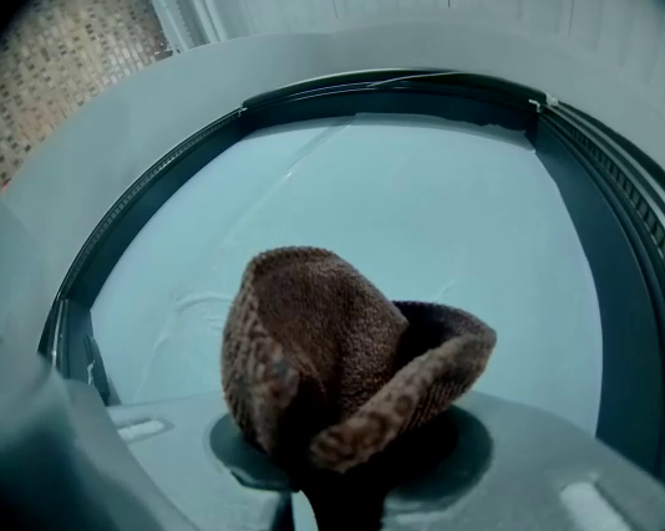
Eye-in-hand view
Estimate the distance between the camera and the surface at (382, 112). Give it in cm. A rough figure will do. Digits only. -> 39
How far apart are the surface at (343, 290) and the surface at (382, 112) in real space, point to point in cm? A rough figure will do. Digits only. -> 51
Which is the far one, the surface at (435, 225) or the surface at (431, 280)? -> surface at (435, 225)
What's the distance to the surface at (351, 202) from the camera position in cm? A rough figure will do. Digits only. -> 20
Work out how far the surface at (491, 287) is from the camera's viewpoint. Give it in cm. A rough figure will do. Digits only. -> 11
